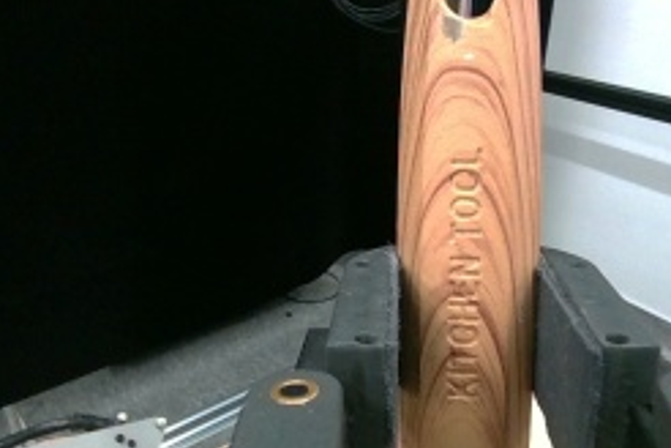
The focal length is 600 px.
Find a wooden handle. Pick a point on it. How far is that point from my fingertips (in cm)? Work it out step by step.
Where the fingertips would meet: at (460, 293), depth ~ 11.2 cm
Wooden handle: at (467, 135), depth ~ 9.1 cm
Ahead = object depth - fingertip depth = 9.1 - 11.2 = -2.1 cm
Right of the fingertips ~ 0.0 cm
Down from the fingertips ~ -2.6 cm
Distance = sqrt(ahead**2 + right**2 + down**2) = sqrt((-2.1)**2 + 0.0**2 + (-2.6)**2) = 3.3 cm
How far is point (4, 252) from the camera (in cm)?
112.6
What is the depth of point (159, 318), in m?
1.424
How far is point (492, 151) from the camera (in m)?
0.092
